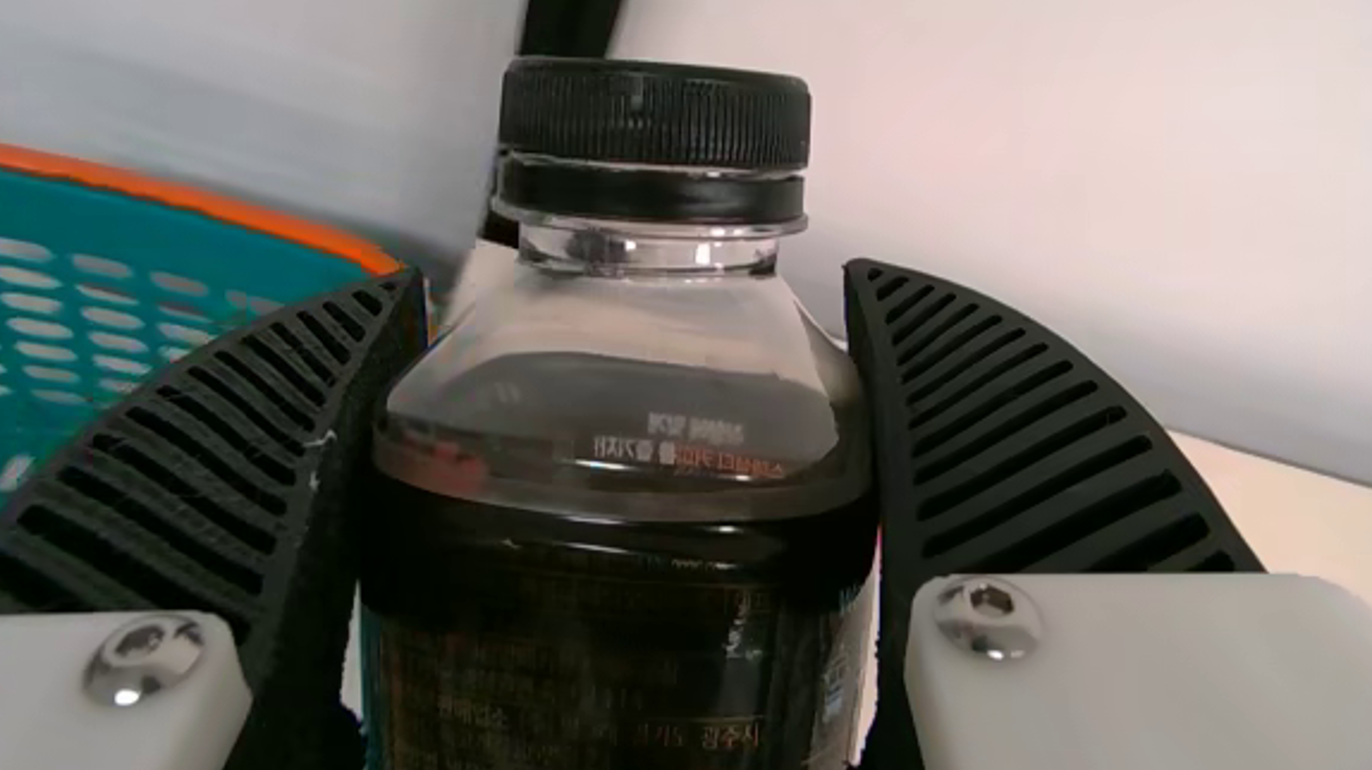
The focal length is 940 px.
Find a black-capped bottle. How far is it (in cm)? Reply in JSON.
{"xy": [622, 524], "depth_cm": 8.5}
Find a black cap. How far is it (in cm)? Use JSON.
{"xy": [579, 118], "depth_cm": 10.2}
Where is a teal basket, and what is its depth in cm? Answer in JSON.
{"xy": [80, 285], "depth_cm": 44.1}
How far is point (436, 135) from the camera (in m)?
0.519
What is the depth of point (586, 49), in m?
0.415
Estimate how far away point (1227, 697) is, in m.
0.062
